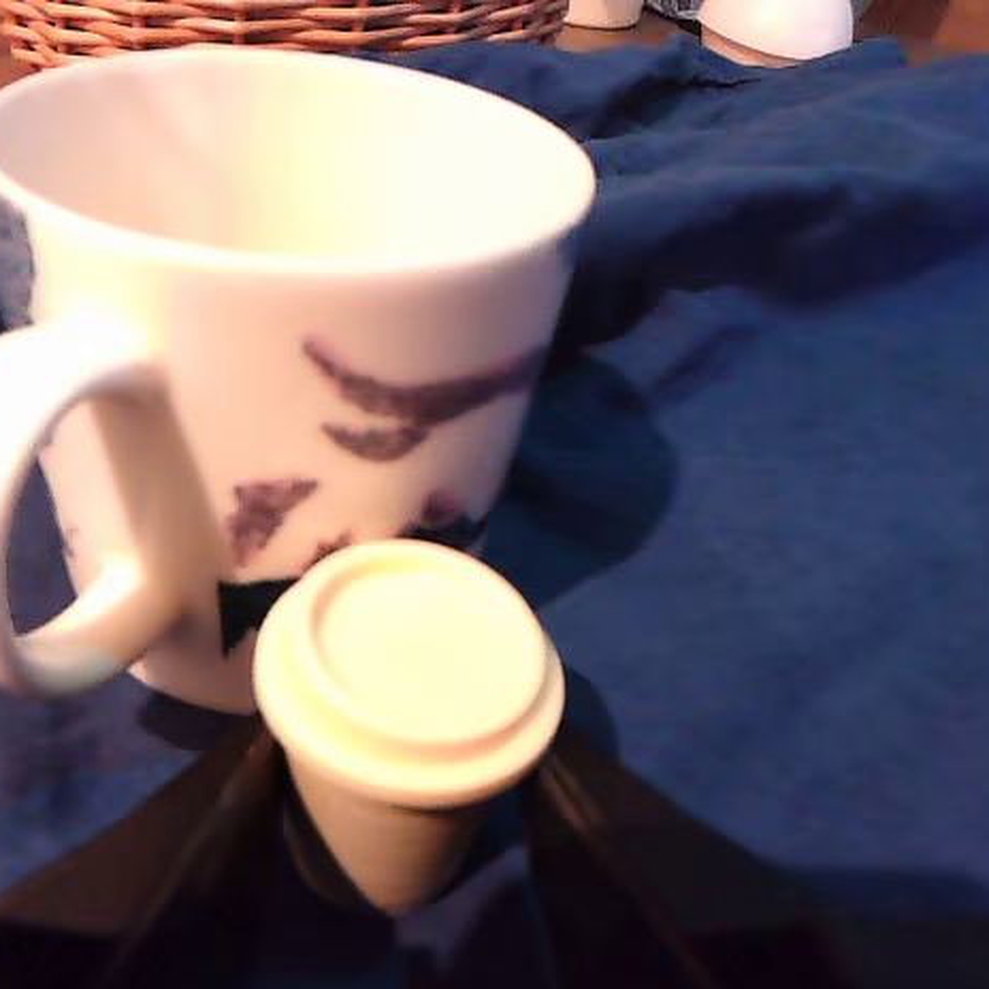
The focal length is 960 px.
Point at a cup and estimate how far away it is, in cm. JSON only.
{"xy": [290, 342], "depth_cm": 10.4}
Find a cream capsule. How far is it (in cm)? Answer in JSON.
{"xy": [408, 676], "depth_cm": 10.3}
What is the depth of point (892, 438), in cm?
22.7
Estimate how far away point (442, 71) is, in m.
0.31
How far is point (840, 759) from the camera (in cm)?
15.0
